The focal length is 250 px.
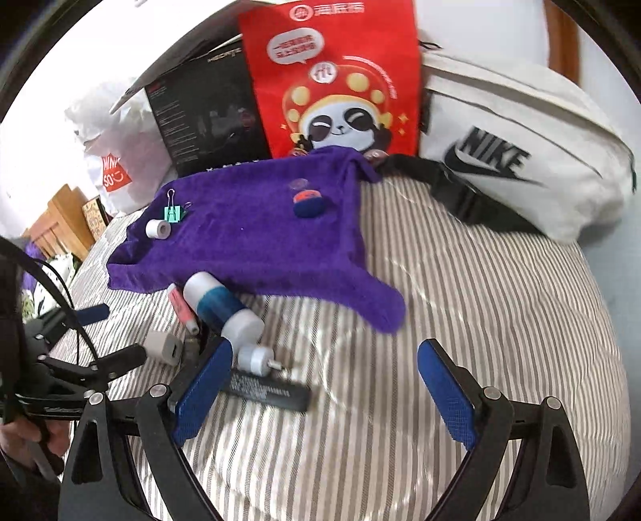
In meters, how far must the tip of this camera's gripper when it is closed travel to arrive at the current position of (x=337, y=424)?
0.072

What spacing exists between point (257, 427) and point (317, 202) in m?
0.234

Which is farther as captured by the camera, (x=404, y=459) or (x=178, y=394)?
(x=404, y=459)

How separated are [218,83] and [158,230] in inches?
9.57

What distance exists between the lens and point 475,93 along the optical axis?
0.199 meters

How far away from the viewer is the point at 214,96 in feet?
0.935

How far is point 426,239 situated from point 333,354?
15.7 cm

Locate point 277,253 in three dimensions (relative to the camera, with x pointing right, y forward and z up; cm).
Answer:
(-5.0, 25.3, 2.0)

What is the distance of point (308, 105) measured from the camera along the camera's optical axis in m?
0.284

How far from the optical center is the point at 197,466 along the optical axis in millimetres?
127

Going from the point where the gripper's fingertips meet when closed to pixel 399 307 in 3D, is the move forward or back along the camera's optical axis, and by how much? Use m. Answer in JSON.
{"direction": "forward", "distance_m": 0.050}

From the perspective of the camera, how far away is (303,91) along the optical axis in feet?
0.885

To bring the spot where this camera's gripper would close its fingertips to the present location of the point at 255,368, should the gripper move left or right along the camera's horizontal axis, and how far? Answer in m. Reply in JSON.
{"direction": "left", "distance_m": 0.052}

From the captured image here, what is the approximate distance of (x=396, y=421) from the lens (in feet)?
0.469

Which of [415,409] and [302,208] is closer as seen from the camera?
[415,409]

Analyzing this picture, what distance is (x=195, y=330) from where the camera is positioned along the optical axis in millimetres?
190

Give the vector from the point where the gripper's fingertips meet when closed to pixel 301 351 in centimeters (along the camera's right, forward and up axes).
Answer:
(-2.1, 5.8, -2.6)

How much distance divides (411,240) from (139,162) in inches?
18.75

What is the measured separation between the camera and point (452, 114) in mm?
240

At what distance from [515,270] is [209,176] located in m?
0.448

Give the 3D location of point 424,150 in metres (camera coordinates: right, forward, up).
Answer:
(0.146, 0.312, 0.180)

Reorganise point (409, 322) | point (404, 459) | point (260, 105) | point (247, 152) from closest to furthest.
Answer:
1. point (404, 459)
2. point (409, 322)
3. point (260, 105)
4. point (247, 152)

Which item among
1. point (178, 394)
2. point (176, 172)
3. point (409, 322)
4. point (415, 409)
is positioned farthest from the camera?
point (176, 172)

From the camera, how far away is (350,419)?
0.489ft

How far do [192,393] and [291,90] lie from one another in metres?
0.355

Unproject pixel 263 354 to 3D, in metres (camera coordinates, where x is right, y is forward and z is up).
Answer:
(-0.045, 0.168, -0.060)

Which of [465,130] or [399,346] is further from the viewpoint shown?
[465,130]
